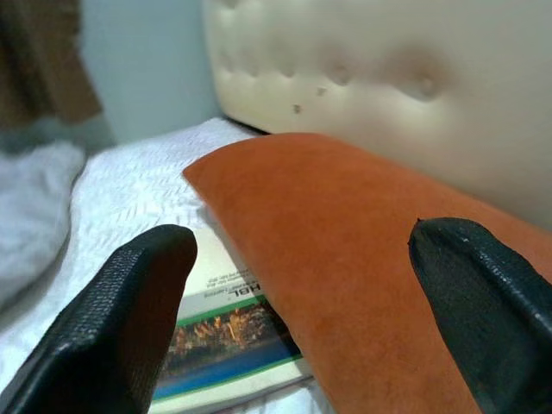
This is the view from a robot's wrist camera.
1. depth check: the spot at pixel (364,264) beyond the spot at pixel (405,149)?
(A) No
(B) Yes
A
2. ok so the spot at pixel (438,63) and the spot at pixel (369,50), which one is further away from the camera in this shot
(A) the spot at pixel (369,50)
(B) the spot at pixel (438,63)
A
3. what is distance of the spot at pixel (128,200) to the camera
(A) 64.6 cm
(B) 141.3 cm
A
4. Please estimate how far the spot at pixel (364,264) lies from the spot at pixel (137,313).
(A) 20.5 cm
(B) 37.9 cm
A
